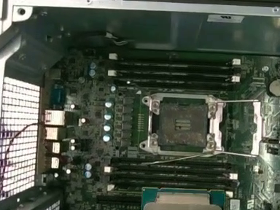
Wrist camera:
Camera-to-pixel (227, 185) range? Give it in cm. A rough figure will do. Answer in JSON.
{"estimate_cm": 34}
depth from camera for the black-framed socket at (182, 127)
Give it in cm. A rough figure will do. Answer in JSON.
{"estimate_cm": 35}
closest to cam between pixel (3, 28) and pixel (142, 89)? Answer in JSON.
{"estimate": "pixel (3, 28)"}
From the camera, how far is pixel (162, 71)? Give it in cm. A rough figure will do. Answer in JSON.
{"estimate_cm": 36}
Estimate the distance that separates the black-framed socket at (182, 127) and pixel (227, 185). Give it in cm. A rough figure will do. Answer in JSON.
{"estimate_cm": 9}
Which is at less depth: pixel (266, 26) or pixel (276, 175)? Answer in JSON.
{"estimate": "pixel (266, 26)"}
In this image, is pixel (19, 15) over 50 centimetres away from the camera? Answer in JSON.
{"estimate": false}
